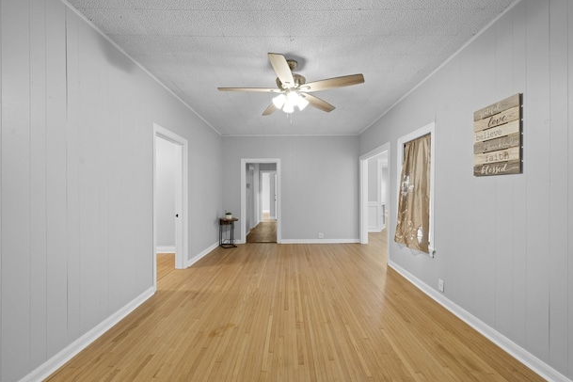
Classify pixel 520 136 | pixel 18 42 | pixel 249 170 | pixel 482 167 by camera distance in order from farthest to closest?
pixel 249 170 → pixel 482 167 → pixel 520 136 → pixel 18 42

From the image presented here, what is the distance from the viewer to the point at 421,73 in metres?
3.05

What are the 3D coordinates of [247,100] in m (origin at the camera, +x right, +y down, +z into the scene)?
(-0.57, -1.35, 3.90)

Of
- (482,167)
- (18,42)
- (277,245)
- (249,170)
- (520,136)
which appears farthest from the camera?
(249,170)

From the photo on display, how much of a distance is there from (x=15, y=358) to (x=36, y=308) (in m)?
0.27

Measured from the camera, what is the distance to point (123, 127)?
262 centimetres

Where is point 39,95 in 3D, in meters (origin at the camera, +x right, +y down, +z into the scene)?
(-1.60, -0.62, 1.72)

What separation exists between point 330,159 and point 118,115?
4.63 m

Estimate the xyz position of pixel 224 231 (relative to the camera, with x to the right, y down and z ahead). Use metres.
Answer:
(-1.47, 0.97, 6.20)

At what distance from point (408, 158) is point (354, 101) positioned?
46.9 inches

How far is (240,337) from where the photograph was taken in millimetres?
2208

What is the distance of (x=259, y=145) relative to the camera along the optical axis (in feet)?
20.6

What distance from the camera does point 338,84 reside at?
8.25ft

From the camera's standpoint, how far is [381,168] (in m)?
8.75

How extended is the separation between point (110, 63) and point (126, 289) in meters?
2.17

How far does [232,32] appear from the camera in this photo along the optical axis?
229 cm

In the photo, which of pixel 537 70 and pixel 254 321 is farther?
pixel 254 321

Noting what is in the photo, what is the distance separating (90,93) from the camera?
7.14ft

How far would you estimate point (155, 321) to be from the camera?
98.7 inches

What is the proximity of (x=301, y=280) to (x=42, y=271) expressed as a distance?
2.70m

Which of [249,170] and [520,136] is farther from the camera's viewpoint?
[249,170]

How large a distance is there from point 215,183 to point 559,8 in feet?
17.7

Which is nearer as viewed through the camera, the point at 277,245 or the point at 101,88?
the point at 101,88
